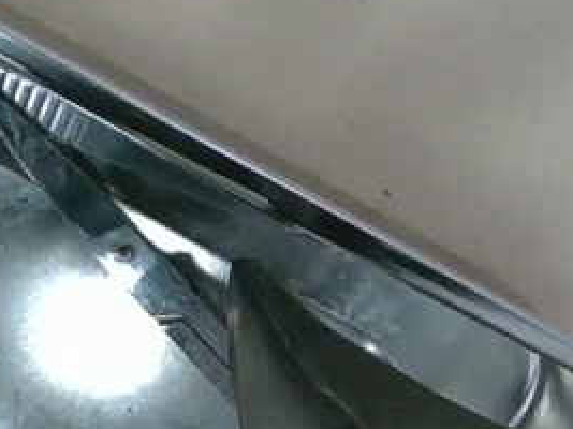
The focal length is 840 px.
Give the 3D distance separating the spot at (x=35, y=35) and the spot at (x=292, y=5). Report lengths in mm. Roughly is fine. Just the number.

50

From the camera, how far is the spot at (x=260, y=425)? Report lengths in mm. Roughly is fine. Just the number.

111

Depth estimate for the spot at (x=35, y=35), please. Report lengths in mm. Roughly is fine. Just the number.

155

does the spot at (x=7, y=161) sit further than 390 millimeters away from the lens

No.

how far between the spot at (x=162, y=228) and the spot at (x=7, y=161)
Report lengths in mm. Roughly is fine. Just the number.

35

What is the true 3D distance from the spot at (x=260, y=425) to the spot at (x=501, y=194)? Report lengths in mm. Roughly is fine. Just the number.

85

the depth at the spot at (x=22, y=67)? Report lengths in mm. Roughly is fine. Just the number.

157

